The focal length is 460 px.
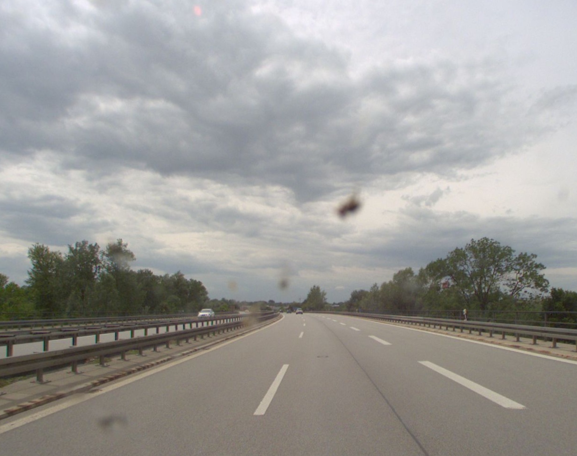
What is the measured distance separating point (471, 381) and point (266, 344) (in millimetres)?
12112

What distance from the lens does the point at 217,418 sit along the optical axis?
6.07 m

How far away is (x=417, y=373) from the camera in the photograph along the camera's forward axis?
31.2 ft

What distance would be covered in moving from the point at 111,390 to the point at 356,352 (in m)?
8.25

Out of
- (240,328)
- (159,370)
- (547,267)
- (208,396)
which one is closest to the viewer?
(208,396)

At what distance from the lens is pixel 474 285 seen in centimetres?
6261

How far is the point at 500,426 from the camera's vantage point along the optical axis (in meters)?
5.00

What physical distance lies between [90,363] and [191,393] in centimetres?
483

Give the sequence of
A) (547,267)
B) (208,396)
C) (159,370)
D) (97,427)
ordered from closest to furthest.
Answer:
(97,427), (208,396), (159,370), (547,267)

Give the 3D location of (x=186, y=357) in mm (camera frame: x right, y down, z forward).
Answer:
(-3265, 4149, 14502)

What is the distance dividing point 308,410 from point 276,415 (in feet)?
1.61

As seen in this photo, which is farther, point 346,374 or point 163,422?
point 346,374

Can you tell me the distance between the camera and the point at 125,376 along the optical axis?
1055cm

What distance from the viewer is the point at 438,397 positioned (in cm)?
691

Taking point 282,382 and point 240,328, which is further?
point 240,328

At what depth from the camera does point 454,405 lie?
20.5 feet

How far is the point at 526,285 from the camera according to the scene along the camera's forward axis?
61.8 meters

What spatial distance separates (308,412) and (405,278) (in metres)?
71.7

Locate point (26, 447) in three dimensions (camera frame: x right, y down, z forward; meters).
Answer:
(-2.92, 2.42, 4.98)

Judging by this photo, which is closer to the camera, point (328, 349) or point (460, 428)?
point (460, 428)

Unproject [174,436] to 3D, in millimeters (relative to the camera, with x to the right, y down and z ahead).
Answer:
(-1345, 2420, 5171)

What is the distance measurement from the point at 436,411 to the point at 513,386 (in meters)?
2.56

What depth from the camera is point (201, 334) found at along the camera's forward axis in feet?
77.0
